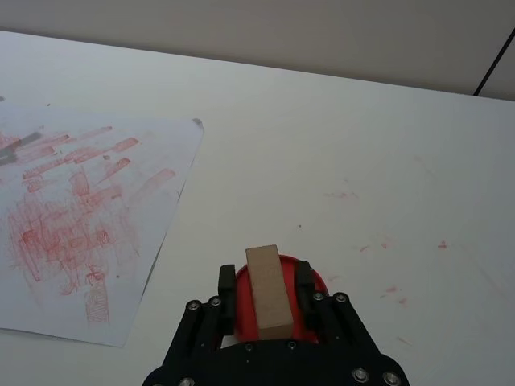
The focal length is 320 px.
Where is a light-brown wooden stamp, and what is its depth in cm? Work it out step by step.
Location: (267, 292)
Endpoints: (252, 295), (286, 290)
Apparent span = sqrt((286 - 252)^2 + (295 - 290)^2) = 34 px
Real span ≈ 1.7 cm
Distance = focal length * real span / apparent span = 320 * 1.7 / 34 = 16.0 cm
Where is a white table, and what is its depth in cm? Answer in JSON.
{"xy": [386, 145], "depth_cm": 30.8}
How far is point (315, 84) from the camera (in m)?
0.361
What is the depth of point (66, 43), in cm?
40.3
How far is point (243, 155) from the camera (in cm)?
29.6
